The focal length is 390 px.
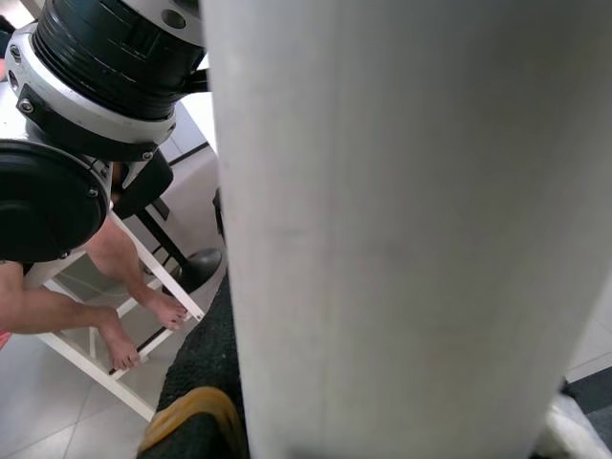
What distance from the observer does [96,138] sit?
6.91 inches

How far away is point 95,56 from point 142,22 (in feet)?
0.09

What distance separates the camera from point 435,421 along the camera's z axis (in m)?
0.06

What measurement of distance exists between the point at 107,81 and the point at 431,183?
0.16 metres

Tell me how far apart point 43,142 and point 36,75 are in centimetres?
3.5

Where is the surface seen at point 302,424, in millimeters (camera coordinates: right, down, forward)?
(-1, 33, 64)

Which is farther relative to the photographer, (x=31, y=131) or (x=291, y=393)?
(x=31, y=131)

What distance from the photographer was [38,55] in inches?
6.04

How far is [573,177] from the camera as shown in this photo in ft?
0.15

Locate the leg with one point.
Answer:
(118, 258)

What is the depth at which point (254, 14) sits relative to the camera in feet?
0.15

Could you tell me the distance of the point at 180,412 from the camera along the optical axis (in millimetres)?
64

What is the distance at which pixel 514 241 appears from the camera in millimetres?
49

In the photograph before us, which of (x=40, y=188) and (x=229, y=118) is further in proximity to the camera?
(x=40, y=188)

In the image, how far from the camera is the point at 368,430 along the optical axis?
0.206ft

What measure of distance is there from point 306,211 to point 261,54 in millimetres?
21

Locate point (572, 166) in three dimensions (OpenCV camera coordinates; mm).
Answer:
(32, -8, 46)
